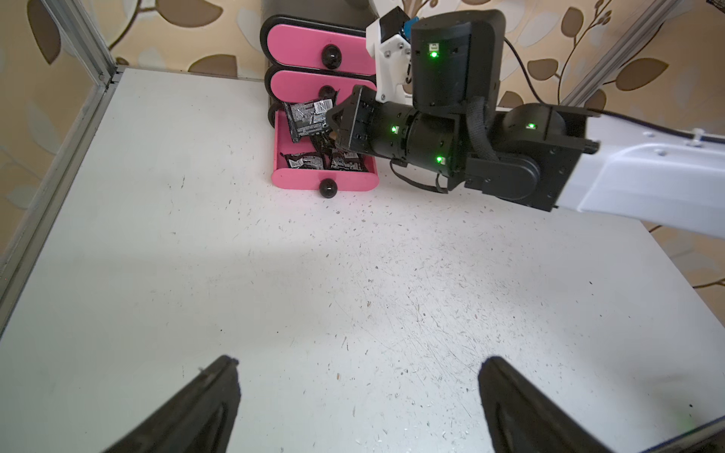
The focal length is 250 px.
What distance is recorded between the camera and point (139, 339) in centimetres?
28.6

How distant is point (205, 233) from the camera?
36.1cm

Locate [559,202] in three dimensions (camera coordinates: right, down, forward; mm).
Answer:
(168, -18, 214)

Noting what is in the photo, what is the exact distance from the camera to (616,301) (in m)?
0.46

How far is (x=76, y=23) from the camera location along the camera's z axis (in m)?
0.43

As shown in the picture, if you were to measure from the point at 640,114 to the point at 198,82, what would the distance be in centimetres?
105.0

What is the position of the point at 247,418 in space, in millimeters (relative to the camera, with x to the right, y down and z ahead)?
(-123, 196, 273)

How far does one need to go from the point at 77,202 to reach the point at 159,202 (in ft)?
0.31

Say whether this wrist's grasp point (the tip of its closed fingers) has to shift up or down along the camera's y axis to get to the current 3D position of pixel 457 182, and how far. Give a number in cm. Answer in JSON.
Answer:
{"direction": "up", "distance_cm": 9.2}

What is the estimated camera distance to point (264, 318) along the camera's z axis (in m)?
0.32

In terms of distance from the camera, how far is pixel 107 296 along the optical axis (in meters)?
0.30

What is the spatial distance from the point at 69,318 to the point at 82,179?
0.633ft

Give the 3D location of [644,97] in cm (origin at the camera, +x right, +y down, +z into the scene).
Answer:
(71.4, -30.1, 63.6)

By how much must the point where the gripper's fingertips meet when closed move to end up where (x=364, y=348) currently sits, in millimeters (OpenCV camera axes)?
(5, 102, 236)

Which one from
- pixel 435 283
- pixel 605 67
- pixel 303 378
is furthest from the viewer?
pixel 605 67

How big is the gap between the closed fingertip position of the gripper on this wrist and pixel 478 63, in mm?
220

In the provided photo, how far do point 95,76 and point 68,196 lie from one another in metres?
0.28

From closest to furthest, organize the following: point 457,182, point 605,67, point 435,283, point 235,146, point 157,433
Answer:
1. point 157,433
2. point 457,182
3. point 435,283
4. point 235,146
5. point 605,67

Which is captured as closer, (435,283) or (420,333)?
(420,333)

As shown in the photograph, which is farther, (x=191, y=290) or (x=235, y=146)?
(x=235, y=146)

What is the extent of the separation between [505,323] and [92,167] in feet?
2.17

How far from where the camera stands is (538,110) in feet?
0.71

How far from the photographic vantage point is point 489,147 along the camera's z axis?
0.21 m

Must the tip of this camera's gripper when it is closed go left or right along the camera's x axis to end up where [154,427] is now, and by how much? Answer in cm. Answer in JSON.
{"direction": "left", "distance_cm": 5.1}

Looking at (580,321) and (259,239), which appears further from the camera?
(580,321)

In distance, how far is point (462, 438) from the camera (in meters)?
0.31

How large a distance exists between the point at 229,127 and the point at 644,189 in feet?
1.81
